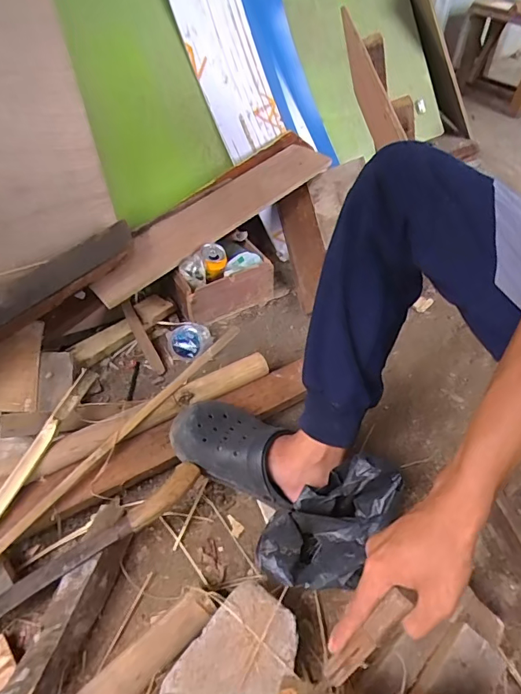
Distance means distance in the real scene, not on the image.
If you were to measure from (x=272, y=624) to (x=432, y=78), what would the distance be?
2.250 meters

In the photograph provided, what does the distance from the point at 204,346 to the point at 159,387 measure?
0.385ft

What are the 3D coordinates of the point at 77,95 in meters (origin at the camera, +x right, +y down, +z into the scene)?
(-0.326, -0.448, 0.811)

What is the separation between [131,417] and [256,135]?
2.631 ft

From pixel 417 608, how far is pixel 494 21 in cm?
273.4

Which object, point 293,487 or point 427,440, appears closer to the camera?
point 293,487

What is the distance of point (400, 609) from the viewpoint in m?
0.368

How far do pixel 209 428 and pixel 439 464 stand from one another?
1.297 feet

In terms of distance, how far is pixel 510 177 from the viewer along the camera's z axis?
5.058ft

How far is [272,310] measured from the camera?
3.305 feet

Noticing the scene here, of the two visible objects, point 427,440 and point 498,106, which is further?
point 498,106

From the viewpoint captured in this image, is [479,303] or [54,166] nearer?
[479,303]

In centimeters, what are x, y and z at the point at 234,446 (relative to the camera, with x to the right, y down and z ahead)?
(-3.8, 14.5, 66.4)

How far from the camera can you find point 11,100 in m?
0.706

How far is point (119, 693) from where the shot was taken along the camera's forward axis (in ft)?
1.717

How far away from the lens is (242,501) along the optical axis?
28.84 inches

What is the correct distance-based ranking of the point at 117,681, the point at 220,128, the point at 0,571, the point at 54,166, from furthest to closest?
the point at 220,128, the point at 54,166, the point at 0,571, the point at 117,681

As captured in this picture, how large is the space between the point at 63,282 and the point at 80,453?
294mm

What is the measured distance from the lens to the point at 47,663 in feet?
1.722

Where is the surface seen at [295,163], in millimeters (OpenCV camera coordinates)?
(84, -438, 1088)

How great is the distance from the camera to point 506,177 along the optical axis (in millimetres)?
1544

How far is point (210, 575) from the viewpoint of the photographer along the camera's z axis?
64.4cm

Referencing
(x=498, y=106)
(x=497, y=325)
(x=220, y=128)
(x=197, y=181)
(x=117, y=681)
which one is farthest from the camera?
(x=498, y=106)
